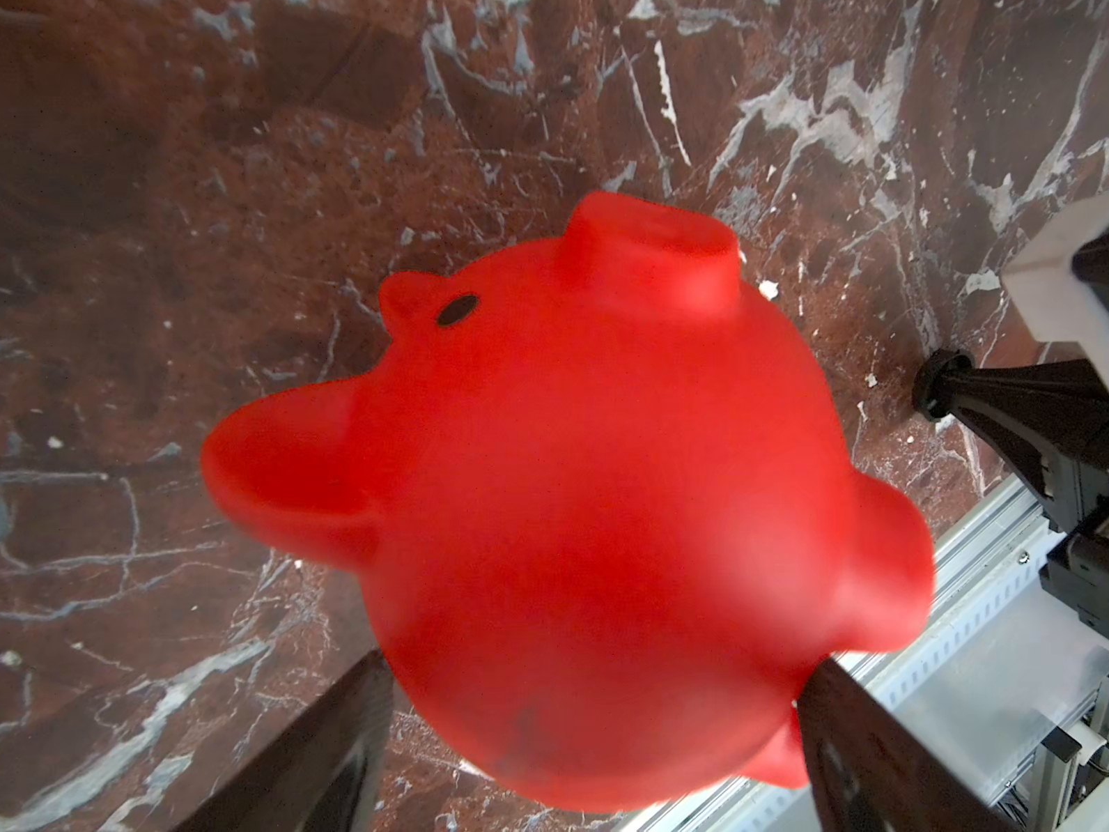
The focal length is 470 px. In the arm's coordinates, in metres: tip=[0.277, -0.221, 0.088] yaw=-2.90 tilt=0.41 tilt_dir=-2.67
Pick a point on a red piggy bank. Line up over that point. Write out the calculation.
Red piggy bank: pixel (588, 496)
Going straight down, the gripper lands at: (593, 677)
Error right in the image ~ -0.005 m
Error up in the image ~ 0.047 m
Image right, in the arm's axes = (cos(yaw), sin(yaw)) = (cos(-2.90), sin(-2.90)) = (-0.971, -0.239)
Image up, in the arm's axes = (-sin(yaw), cos(yaw)) = (0.239, -0.971)
Move = error right * image right + error up * image up = -0.005 * (-0.971, -0.239) + 0.047 * (0.239, -0.971) = (0.016, -0.044) m
New position = tip + move = (0.277, -0.221) + (0.016, -0.044) = (0.293, -0.265) m
Length of the move = sqrt(0.016**2 + (-0.044)**2) = 0.047 m
Lined up before the move (within 0.02 m)? 0.047 >= 0.02, so no
